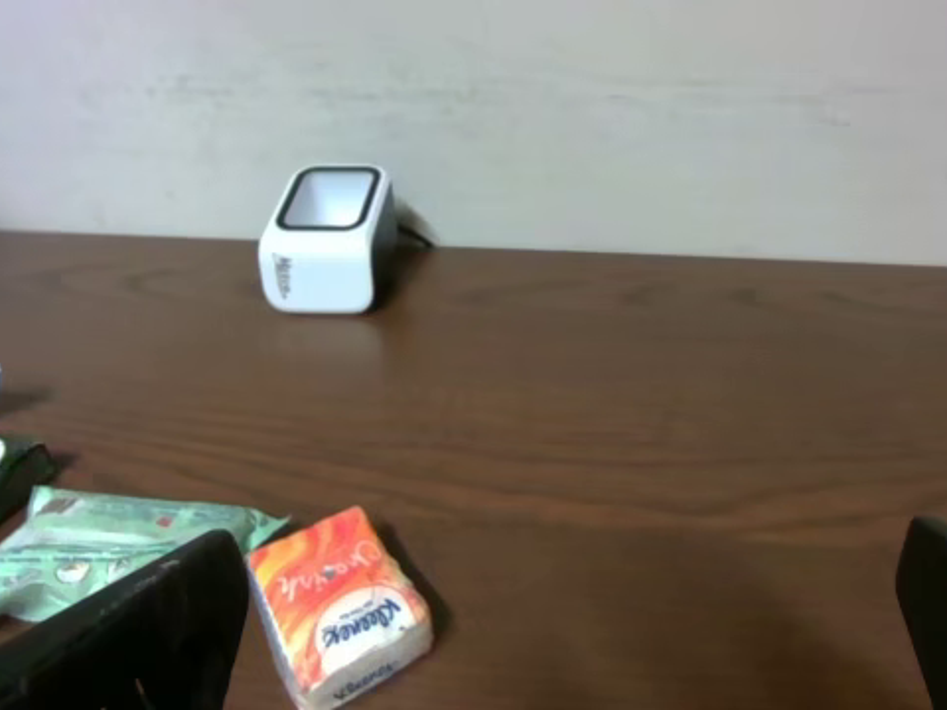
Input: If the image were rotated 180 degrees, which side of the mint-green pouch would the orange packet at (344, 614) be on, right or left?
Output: left
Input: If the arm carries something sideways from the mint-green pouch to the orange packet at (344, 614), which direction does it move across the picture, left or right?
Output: right
